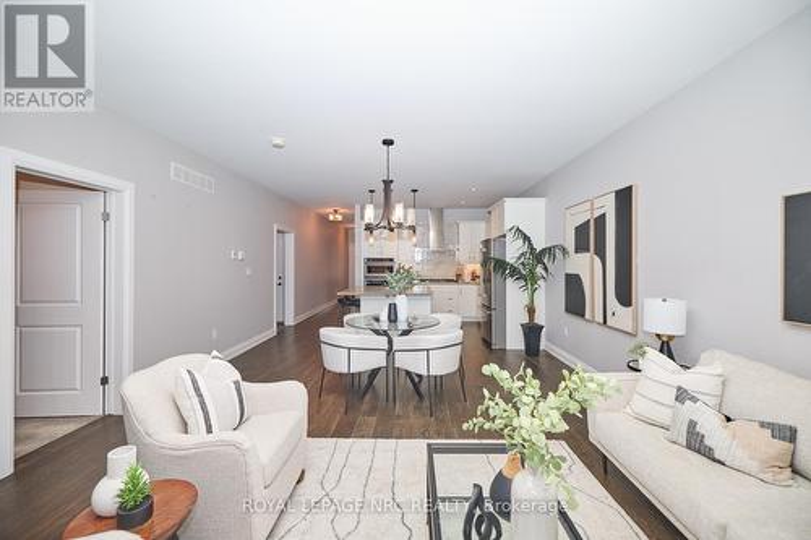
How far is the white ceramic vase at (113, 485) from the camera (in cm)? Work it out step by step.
Endpoints: (127, 444), (98, 516)
True size ~ 27.9 cm
Apparent size = sqrt((127 - 98)**2 + (516 - 444)**2) = 78 px
Focal length ~ 370 px
Distance from the camera = focal length * true size / apparent size = 370 * 27.9 / 78 = 132.3 cm
